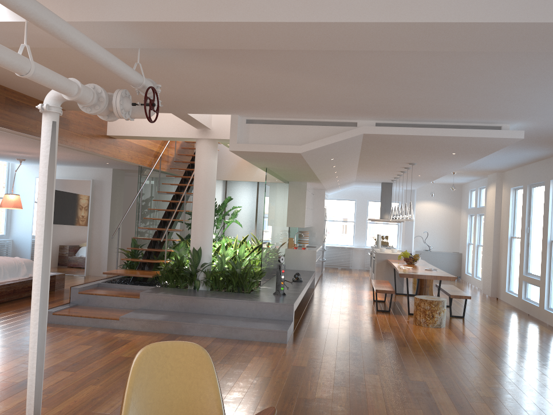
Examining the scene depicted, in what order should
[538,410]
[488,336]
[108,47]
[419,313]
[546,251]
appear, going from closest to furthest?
1. [108,47]
2. [538,410]
3. [488,336]
4. [419,313]
5. [546,251]

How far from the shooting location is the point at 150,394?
2.74 m

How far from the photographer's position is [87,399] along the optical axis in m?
3.92

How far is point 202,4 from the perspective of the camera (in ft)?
9.96

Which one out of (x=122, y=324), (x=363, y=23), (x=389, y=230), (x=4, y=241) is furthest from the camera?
(x=389, y=230)

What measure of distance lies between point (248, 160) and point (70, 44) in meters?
4.49

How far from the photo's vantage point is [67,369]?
4628mm

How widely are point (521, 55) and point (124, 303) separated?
556 cm

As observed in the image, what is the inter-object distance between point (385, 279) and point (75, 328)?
6690 millimetres

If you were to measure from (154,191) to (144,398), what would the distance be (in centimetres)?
750

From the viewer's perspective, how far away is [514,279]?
32.9 ft

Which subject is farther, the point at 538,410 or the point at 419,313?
the point at 419,313

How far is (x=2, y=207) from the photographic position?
838 centimetres

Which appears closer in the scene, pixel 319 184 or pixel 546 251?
pixel 546 251

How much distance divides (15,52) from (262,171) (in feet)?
29.5

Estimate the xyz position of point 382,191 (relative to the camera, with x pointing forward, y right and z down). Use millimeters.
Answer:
(13092, 2744, -414)

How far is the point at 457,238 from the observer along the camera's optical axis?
48.7ft

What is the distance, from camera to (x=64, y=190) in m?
11.1

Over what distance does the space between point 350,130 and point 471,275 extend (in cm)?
872

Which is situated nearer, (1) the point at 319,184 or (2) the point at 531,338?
(2) the point at 531,338

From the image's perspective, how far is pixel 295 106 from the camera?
219 inches

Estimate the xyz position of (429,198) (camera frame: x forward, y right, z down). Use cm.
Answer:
(1497, 451, -25)

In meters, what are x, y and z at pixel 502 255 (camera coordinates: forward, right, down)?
(10.68, 4.77, 1.02)
